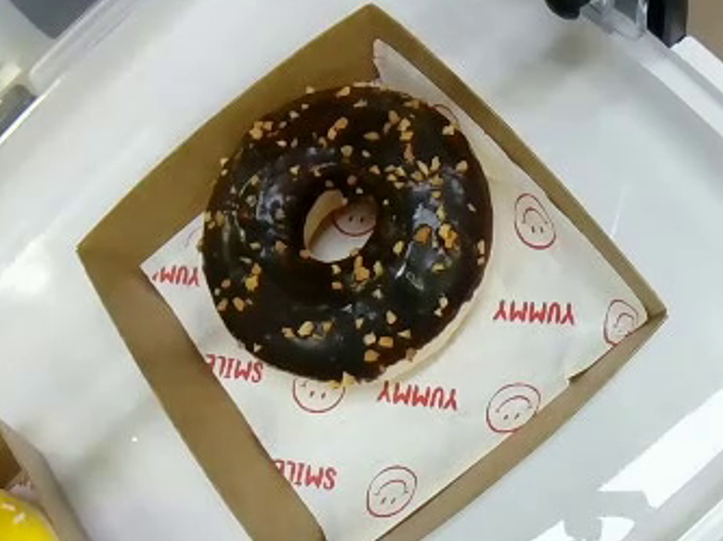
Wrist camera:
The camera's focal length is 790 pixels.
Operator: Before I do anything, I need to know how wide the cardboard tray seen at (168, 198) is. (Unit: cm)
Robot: Width-wise, the cardboard tray seen at (168, 198) comes in at 13.4 centimetres.
